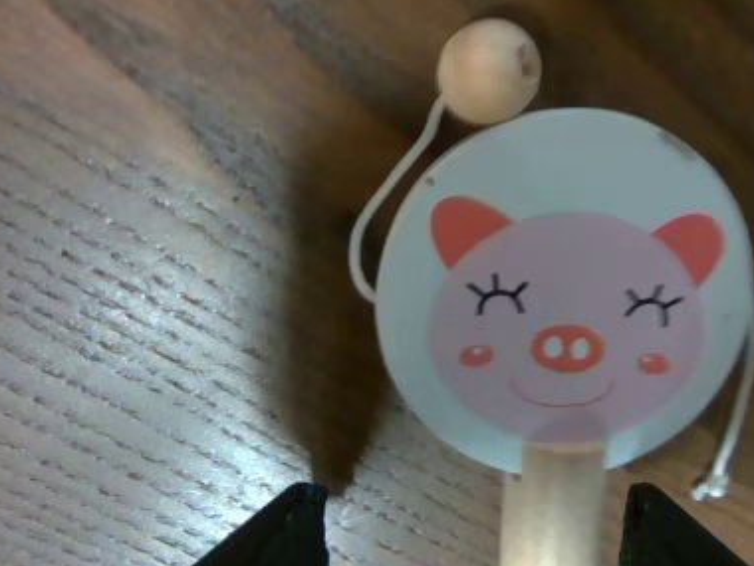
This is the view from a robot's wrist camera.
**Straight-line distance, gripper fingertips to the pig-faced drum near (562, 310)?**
I'd put it at 1.4 in.

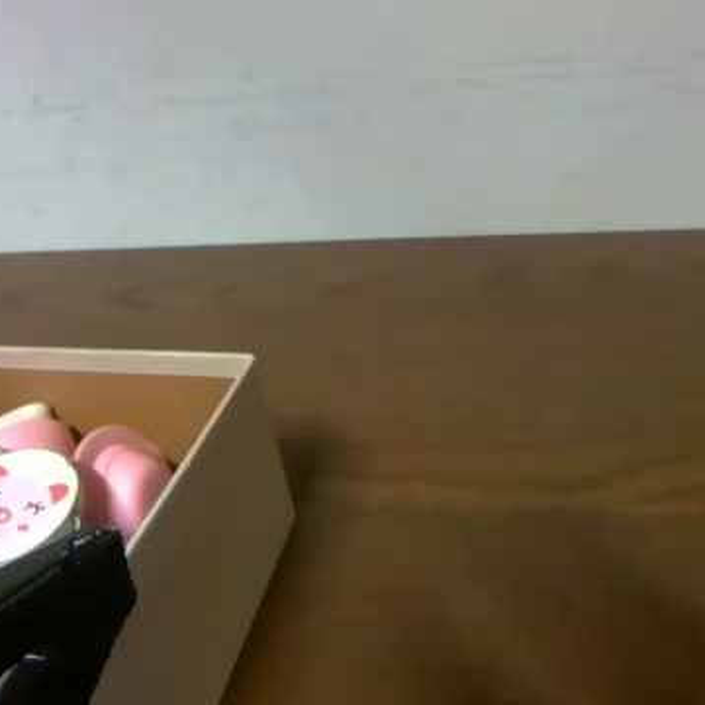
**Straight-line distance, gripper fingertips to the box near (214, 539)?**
I'd put it at 6.5 in.

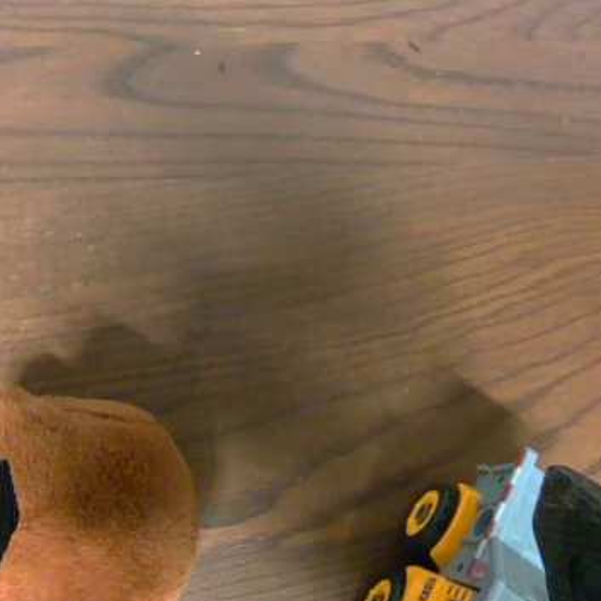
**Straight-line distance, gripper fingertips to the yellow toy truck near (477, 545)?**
I'd put it at 5.3 in.

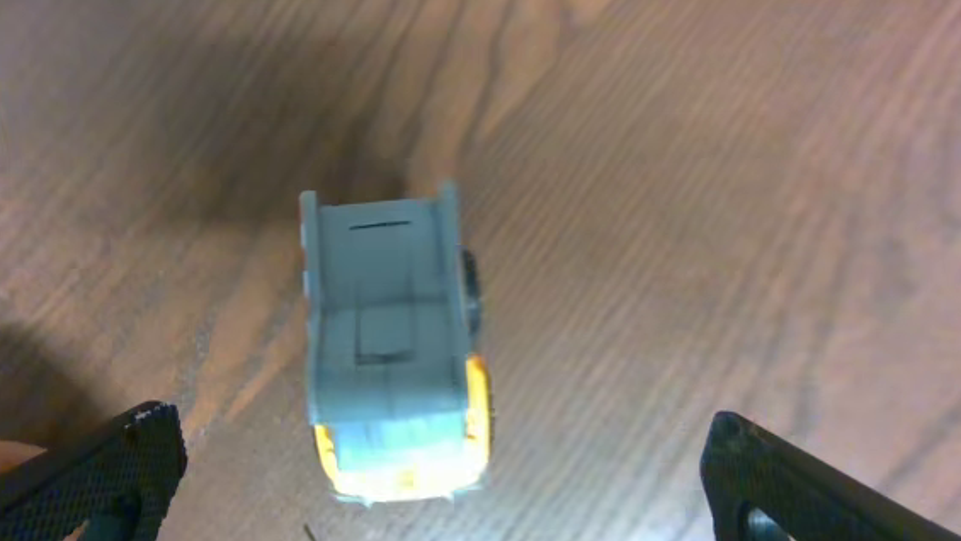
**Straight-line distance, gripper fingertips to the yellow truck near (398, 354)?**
I'd put it at 2.3 in.

